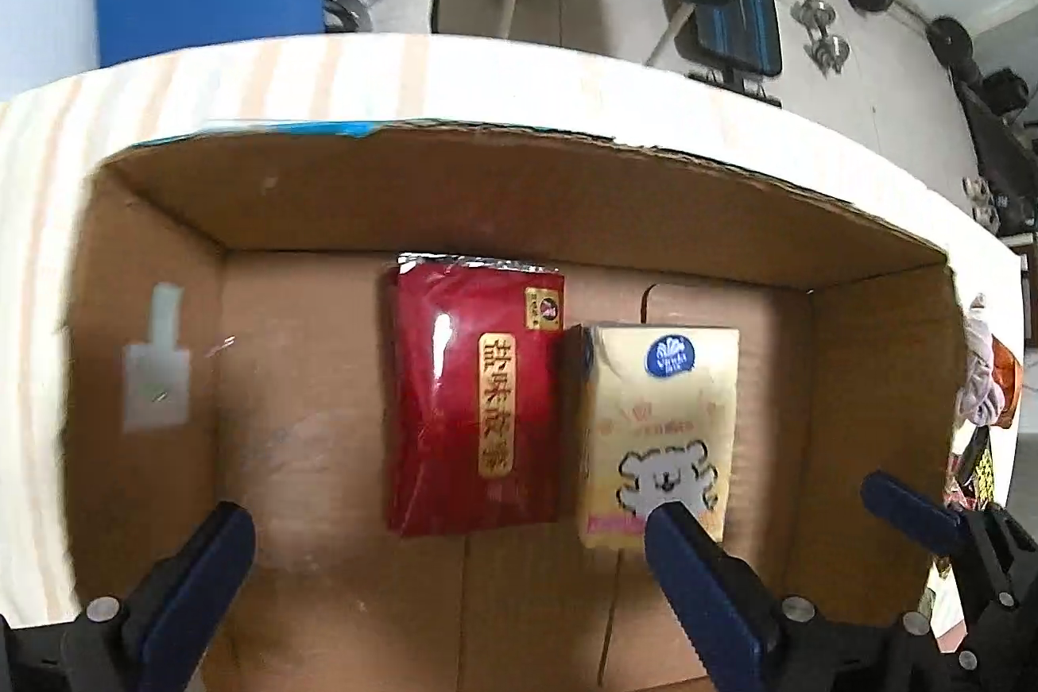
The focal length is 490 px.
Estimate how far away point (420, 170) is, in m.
0.133
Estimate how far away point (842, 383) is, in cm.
20.1
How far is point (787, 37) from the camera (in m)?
0.997
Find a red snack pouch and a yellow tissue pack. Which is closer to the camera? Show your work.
Red snack pouch: pixel (476, 396), depth ≈ 20.3 cm
Yellow tissue pack: pixel (659, 428), depth ≈ 18.2 cm
Depths: 18.2 < 20.3
Answer: yellow tissue pack
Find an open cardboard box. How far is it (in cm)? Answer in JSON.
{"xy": [524, 142], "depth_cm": 11.5}
